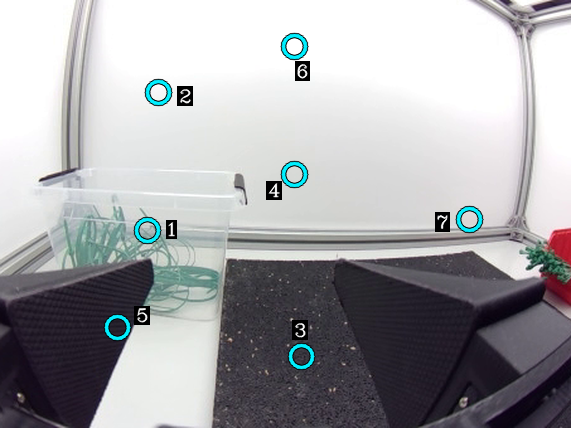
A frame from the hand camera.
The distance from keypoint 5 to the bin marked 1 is 23.6 centimeters.
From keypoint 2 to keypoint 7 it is 91.8 centimeters.
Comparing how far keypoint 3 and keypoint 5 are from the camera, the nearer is keypoint 5.
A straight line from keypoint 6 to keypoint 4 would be 28.7 centimeters long.
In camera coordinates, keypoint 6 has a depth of 55.2 centimeters.
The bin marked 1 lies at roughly 29.7 centimeters from the camera.
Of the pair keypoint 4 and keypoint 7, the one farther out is keypoint 7.
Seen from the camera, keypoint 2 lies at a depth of 53.2 centimeters.
